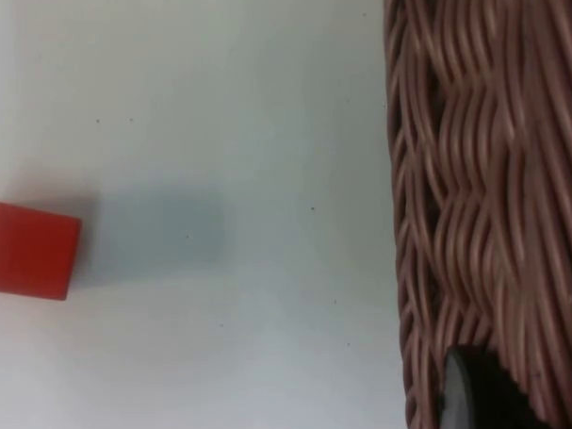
Quick check: how far is the point at (x=254, y=83) from the point at (x=355, y=227)? Report lengths in m. Leave out the unit. 0.089
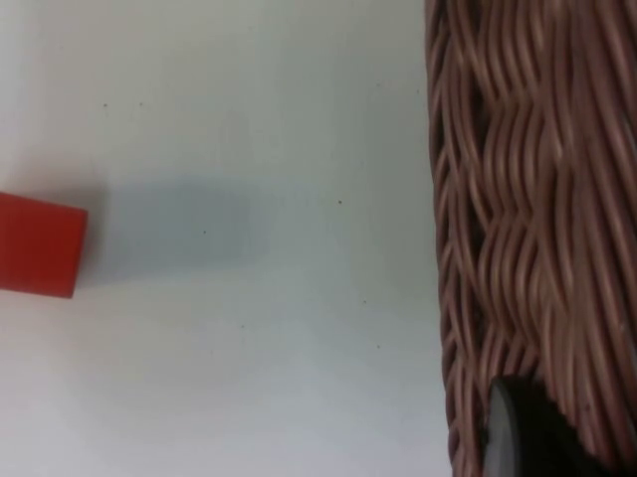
Quick check: how far is the point at (x=284, y=113) from the point at (x=325, y=144)? Report lengths in m. Leave out the unit. 0.024
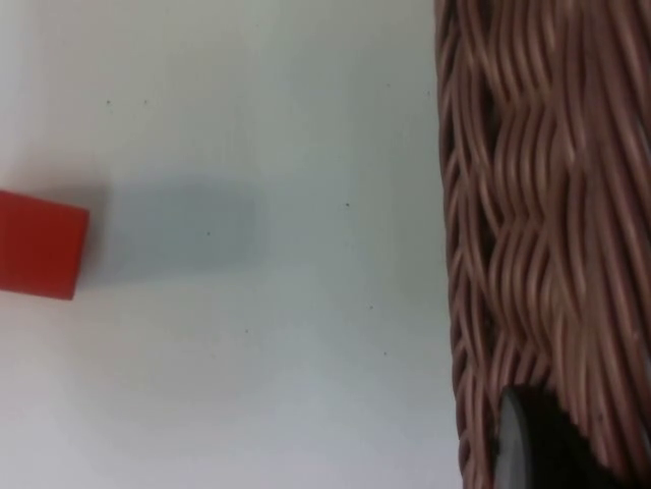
Quick check: how far is the point at (x=84, y=69) from the point at (x=231, y=70)? Report lengths in m. Leave out the unit. 0.056
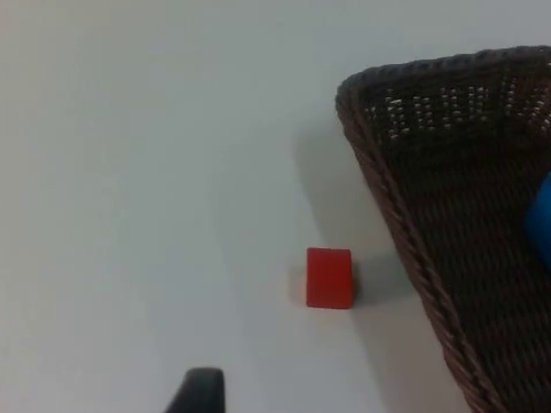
Quick check: how far is the point at (x=319, y=351) from the point at (x=172, y=112)? Report lengths in m. Leave out the unit. 0.252
